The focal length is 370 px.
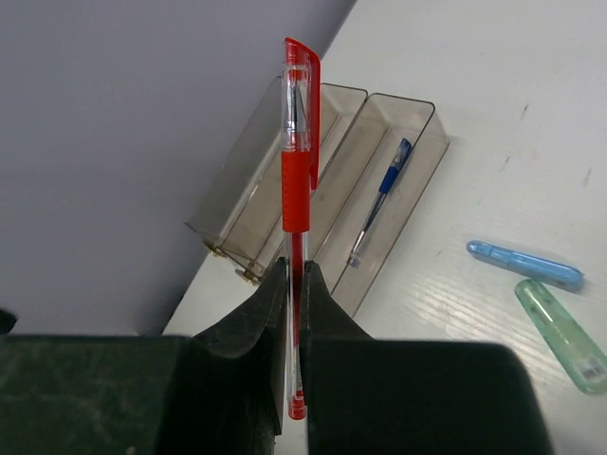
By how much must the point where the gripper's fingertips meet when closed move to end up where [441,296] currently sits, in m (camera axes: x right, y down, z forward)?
(0.122, 0.045, 0.182)

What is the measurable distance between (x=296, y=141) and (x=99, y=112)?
0.373m

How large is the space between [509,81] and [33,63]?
46.8 cm

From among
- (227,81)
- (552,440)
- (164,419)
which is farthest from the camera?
(227,81)

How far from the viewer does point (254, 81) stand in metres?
0.527

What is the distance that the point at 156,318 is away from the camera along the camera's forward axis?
1.804ft

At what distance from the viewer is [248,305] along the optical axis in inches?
3.92

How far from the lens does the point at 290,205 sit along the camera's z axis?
133 mm

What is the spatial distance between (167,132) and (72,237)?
0.168 m

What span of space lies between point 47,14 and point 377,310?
16.65 inches

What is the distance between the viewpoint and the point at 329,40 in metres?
0.581

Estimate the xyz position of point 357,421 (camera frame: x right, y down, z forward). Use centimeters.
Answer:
(0.4, 1.6, 3.0)

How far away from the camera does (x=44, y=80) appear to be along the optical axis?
14.30 inches

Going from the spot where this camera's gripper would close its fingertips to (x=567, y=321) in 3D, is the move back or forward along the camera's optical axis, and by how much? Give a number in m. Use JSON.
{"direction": "forward", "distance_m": 0.116}

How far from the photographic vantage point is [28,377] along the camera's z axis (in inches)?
1.25

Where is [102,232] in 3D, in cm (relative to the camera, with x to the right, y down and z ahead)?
(-25.7, 1.0, 45.5)

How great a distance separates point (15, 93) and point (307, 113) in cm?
37.0

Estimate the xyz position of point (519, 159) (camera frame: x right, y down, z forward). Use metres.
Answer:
(0.190, -0.060, 0.338)

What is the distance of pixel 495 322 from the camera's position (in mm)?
300

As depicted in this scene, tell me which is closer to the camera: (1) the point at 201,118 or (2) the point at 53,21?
(2) the point at 53,21

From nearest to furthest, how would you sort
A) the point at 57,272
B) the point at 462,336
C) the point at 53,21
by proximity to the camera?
the point at 462,336 → the point at 53,21 → the point at 57,272

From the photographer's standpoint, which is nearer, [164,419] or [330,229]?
[164,419]

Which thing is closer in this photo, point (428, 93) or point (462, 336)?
point (462, 336)

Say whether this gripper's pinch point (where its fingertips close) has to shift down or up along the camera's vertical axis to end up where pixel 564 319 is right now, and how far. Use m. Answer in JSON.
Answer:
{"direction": "down", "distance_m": 0.050}

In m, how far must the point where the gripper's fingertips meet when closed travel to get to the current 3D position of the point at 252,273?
0.267

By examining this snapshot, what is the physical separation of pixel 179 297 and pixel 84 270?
0.144 m

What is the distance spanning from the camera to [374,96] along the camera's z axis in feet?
1.263
